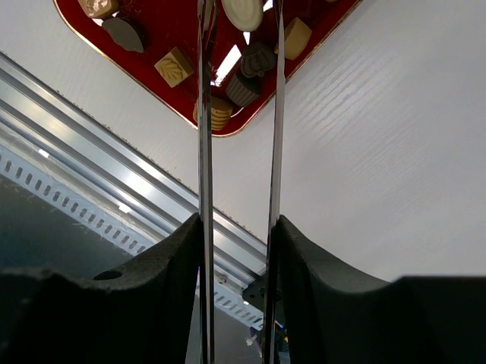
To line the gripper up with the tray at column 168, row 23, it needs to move 0.054 m to the left.
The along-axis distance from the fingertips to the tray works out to 0.148 m.
